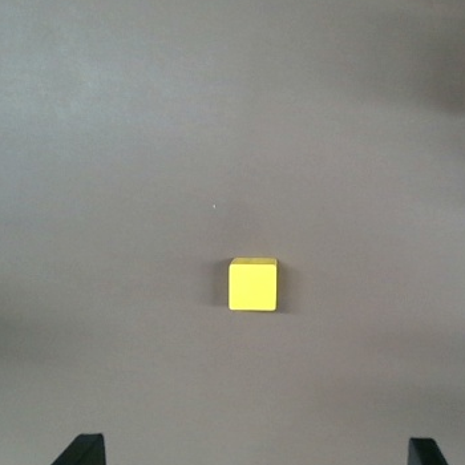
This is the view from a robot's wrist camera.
gripper opening for the yellow block at [253, 274]	5 centimetres
the yellow block at [253, 274] depth value	54 centimetres
